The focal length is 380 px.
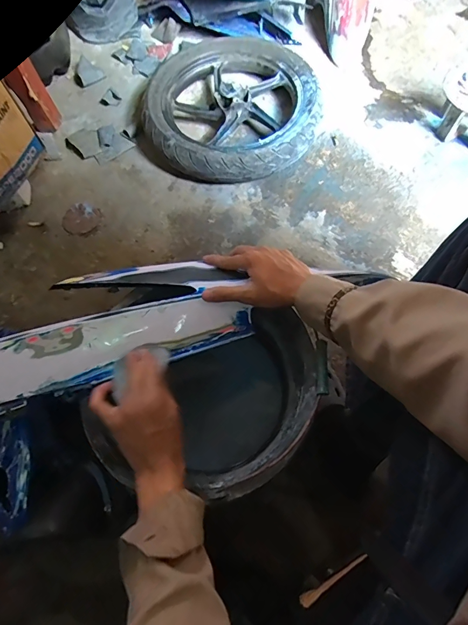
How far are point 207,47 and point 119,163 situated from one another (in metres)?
0.433

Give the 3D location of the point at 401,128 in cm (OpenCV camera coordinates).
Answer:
(45.8, -50.4, 104.3)

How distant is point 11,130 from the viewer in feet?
2.832

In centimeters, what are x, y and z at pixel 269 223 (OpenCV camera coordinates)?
(8.6, -21.8, 93.4)

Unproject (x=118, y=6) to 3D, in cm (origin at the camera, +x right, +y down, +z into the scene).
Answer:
(-38.0, -100.3, 125.2)

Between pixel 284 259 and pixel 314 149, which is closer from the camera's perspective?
pixel 284 259

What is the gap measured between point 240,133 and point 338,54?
0.408 m

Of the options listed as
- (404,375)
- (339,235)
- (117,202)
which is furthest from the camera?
(117,202)

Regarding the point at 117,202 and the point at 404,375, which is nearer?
the point at 404,375

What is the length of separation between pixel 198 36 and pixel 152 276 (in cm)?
104.5

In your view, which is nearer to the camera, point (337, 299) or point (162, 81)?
point (337, 299)

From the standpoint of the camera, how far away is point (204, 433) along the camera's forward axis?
782mm

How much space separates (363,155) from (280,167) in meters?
0.237

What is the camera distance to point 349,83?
1.128m

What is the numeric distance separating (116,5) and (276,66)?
622 millimetres

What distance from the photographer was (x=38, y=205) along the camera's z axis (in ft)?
3.324

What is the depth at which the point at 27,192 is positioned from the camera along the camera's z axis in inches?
40.10

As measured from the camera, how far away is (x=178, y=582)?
0.343 meters

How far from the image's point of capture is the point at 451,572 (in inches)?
12.49

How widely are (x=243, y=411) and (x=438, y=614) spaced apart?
522mm

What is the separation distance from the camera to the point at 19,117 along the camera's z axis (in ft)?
2.872

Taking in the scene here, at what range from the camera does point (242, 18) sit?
1.143 meters

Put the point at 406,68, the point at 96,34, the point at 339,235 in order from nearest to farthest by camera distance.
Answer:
the point at 339,235 < the point at 406,68 < the point at 96,34
